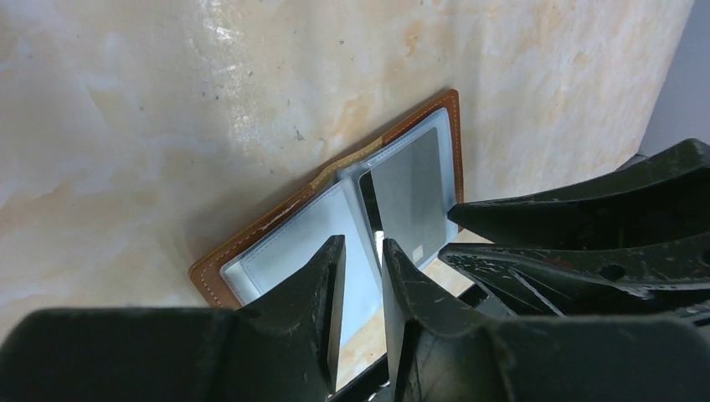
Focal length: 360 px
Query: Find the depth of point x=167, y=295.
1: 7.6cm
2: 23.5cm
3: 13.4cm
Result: 3
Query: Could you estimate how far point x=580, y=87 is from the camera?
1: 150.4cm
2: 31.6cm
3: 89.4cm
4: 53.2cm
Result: 2
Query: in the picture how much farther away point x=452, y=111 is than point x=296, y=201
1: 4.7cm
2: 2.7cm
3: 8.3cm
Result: 1
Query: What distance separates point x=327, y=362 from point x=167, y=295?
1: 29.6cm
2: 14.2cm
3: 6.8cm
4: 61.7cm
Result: 3
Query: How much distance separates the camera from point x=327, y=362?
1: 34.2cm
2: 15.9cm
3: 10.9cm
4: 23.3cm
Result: 3
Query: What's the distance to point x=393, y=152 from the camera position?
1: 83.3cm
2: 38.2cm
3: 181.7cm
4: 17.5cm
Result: 4
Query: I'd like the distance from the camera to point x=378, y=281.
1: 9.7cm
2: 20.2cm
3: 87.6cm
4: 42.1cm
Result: 2
